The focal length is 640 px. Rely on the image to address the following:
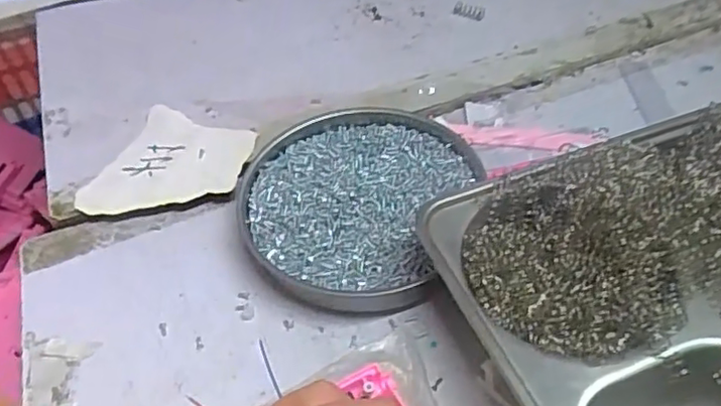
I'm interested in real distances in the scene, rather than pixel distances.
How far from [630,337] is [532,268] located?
0.051m

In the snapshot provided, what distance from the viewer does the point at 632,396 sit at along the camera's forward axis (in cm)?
26.6

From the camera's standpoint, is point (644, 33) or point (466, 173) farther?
point (644, 33)

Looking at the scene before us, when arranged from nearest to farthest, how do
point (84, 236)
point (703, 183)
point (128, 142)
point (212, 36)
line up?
point (703, 183) < point (84, 236) < point (128, 142) < point (212, 36)

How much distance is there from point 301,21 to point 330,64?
0.058 m

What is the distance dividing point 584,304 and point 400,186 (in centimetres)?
13.4

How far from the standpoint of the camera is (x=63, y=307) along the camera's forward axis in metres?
0.347

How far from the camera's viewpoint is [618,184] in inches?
12.09

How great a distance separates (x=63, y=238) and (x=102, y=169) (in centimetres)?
5.4

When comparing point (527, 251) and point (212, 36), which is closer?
point (527, 251)

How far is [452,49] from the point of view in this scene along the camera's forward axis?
1.546ft

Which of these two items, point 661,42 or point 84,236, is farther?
point 661,42

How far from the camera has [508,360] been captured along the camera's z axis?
10.55 inches

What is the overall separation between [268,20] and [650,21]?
0.292 meters

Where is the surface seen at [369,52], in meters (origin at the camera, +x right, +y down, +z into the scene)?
(0.007, -0.112, 0.480)

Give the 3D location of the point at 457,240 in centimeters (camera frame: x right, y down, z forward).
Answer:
(4.7, 1.8, 31.5)

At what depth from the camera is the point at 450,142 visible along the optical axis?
387mm

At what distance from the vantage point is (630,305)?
278 millimetres

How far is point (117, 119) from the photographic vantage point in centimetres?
45.2

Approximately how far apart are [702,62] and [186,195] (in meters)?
0.363

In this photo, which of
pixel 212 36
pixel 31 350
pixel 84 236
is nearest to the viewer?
pixel 31 350

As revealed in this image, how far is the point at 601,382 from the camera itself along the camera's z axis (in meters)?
0.261

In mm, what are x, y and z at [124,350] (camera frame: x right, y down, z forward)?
(-122, 76, 331)
